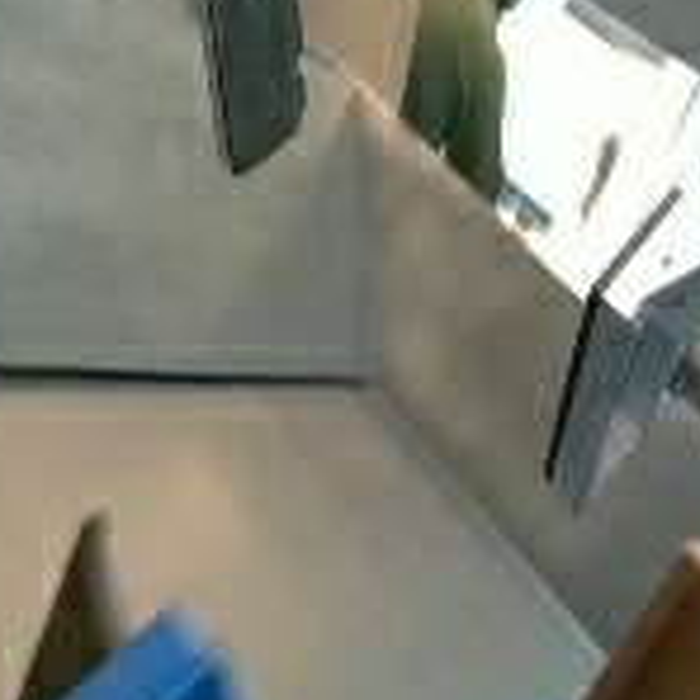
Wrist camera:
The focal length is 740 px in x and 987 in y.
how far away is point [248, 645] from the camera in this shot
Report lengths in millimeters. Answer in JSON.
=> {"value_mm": 330}
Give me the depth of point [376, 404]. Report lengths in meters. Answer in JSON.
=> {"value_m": 0.616}
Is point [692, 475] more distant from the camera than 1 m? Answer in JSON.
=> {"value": false}
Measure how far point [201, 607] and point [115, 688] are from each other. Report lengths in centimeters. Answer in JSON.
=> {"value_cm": 16.2}
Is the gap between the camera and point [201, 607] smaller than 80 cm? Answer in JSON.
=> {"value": true}
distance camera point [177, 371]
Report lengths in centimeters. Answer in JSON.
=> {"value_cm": 45.5}
